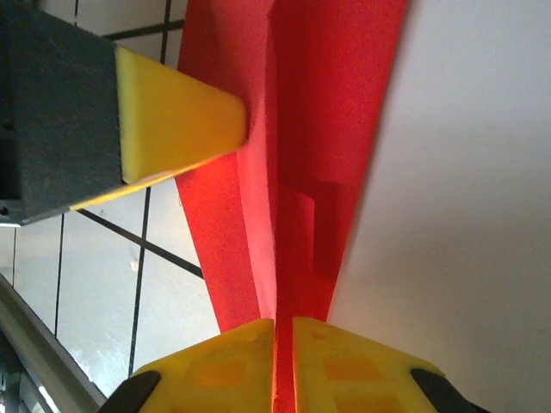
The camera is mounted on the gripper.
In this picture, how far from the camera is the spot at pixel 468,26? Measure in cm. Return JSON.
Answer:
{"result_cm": 7.8}
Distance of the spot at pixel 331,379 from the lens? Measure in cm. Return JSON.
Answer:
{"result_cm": 6.3}
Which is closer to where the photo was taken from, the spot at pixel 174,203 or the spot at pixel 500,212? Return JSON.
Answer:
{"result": "spot at pixel 500,212"}
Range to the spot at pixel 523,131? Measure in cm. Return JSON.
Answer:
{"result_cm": 7.2}
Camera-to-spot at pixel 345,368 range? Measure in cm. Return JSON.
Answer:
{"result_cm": 6.7}
